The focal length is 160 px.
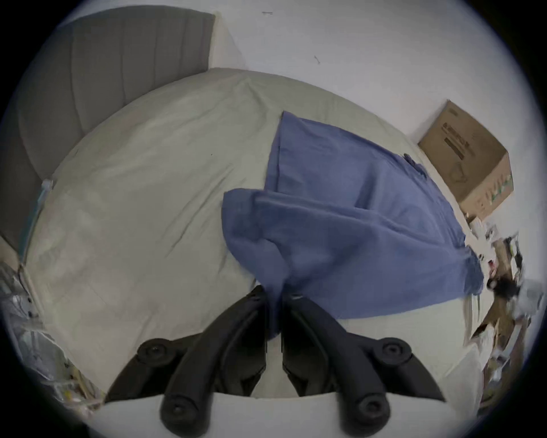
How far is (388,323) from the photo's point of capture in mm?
124

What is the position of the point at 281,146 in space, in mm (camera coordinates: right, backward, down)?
(11, -228, -110)

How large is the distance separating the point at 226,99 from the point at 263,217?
340mm

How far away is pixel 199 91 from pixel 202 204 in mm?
403

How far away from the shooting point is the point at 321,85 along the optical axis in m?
0.690

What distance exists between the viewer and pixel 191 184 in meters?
0.159

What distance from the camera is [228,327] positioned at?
0.199 ft

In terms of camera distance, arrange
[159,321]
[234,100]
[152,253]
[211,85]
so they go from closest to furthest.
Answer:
[159,321]
[152,253]
[234,100]
[211,85]

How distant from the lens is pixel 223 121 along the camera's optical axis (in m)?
0.240

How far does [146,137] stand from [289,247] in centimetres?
27.6

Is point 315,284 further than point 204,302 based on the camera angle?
Yes

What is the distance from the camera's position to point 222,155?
0.630 feet

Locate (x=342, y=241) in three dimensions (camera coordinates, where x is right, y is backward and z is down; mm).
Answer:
(65, -144, 21)

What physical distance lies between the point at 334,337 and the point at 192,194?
0.166 meters

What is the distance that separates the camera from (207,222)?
0.141 m

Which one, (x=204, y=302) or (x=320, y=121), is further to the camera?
(x=320, y=121)

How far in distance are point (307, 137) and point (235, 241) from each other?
0.229m

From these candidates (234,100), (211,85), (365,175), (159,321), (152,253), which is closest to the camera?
(159,321)

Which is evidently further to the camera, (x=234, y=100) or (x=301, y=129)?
(x=234, y=100)

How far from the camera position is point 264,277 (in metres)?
0.121

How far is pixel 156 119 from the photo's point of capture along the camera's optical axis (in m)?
0.218

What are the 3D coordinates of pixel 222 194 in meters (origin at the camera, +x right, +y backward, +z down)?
(-0.053, -0.161, -0.026)

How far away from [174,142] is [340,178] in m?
0.248
